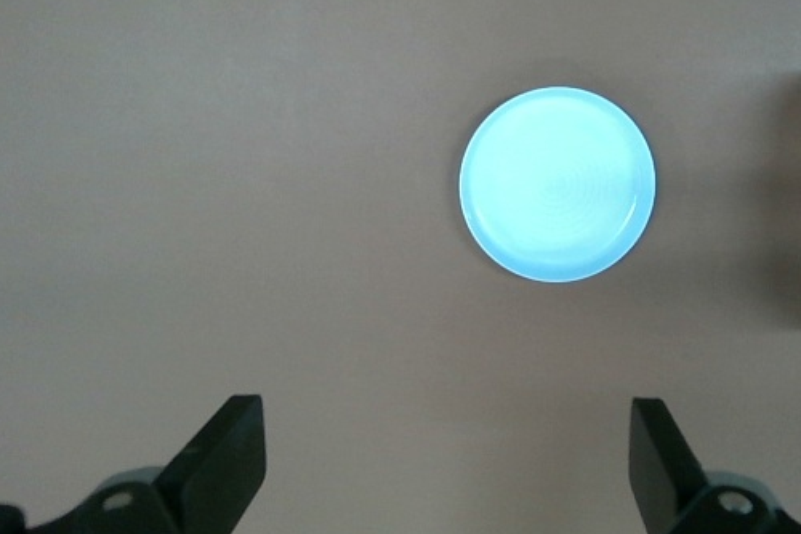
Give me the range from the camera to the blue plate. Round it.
Looks like 0.61 m.
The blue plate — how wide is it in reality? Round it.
That'd be about 0.19 m.
